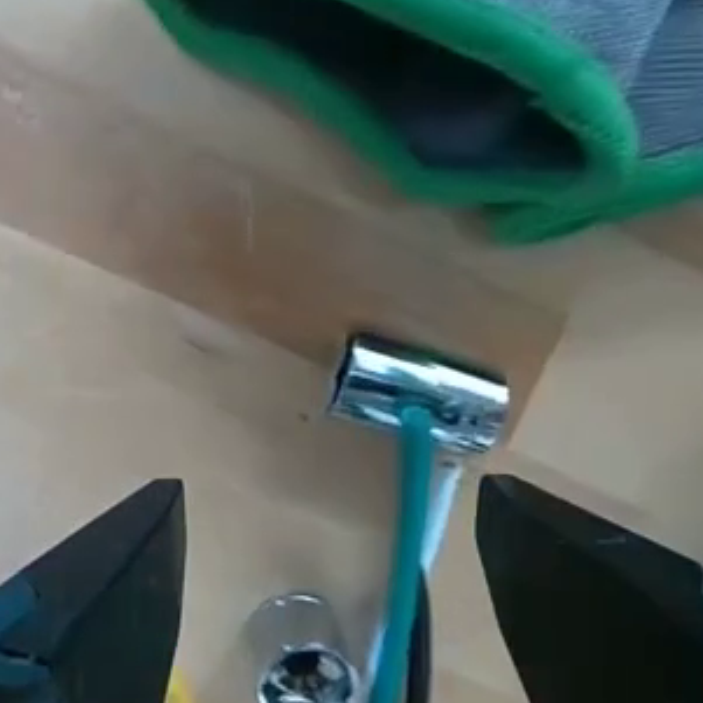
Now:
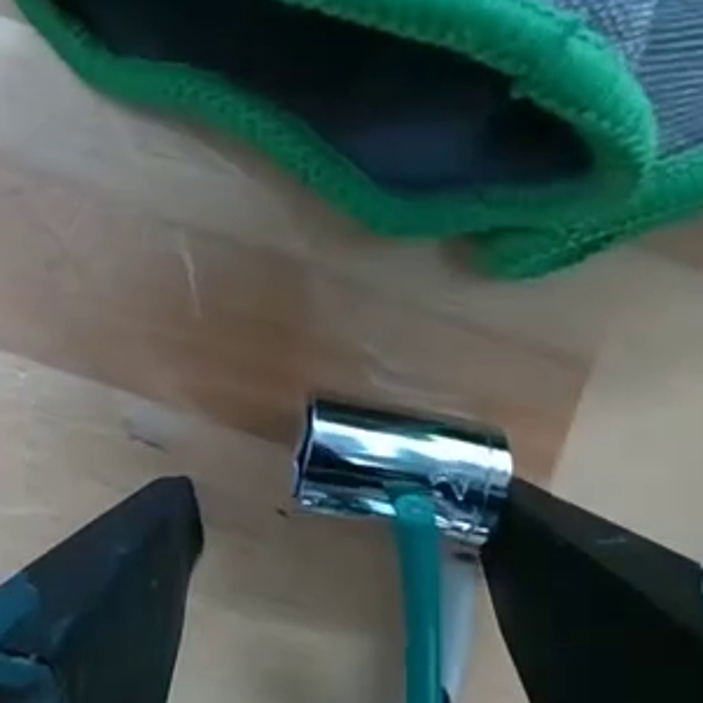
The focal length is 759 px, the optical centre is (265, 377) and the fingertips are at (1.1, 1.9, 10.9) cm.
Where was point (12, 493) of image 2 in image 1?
[86, 380]
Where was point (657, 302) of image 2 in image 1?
[626, 274]
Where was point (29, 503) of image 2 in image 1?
[99, 389]
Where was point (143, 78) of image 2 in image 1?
[233, 49]
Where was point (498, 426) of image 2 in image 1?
[499, 366]
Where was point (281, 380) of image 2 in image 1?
[314, 306]
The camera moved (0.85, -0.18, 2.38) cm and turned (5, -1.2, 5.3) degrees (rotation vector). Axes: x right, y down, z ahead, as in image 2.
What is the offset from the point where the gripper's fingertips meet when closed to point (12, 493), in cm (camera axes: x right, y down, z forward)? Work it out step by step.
Same point in image 1: (86, 380)
Lens distortion: small
Corrected for the turn = (86, 380) rotated by (-5, 1.2, -5.3) degrees = (106, 462)
Disparity in x = 106 - 12 = 94 px
Pixels from centre = 106 - 265 = -159 px
Depth = (focal length · move right - pixels from centre · move ahead) / disparity = (759 · 0.85 - (-159) · 2.38) / 94 = (645.15 - (-378.42)) / 94 = 1023.57 / 94 = 10.9 cm
Right of the camera = (x - centre x) · depth / focal length = (12 - 265) · 10.9 / 759 = -3.6 cm
Down from the camera = (y - centre y) · depth / focal length = (493 - 377) · 10.9 / 759 = 1.7 cm
From the fingertips = (right, down, depth) - fingertips = (-3.6, 1.7, 10.9) - (1.1, 1.9, 10.9) = (-4.7, -0.2, 0.0) cm
Is that point where the fingertips would close? maybe
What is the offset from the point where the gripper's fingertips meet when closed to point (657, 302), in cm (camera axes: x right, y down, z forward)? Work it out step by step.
Same point in image 1: (626, 274)
Lens distortion: small
Corrected for the turn = (626, 274) rotated by (-5, 1.2, -5.3) degrees = (634, 307)
Disparity in x = 634 - 657 = -23 px
Pixels from centre = 634 - 265 = 369 px
Depth = (focal length · move right - pixels from centre · move ahead) / disparity = (759 · 0.85 - 369 · 2.38) / (-23) = (645.15 - 878.22) / (-23) = -233.07 / (-23) = 10.1 cm
Right of the camera = (x - centre x) · depth / focal length = (657 - 265) · 10.1 / 759 = 5.2 cm
Down from the camera = (y - centre y) · depth / focal length = (302 - 377) · 10.1 / 759 = -1.0 cm
From the fingertips = (right, down, depth) - fingertips = (5.2, -1.0, 10.1) - (1.1, 1.9, 10.9) = (4.1, -2.9, -0.8) cm
Is that point where the fingertips would close? no
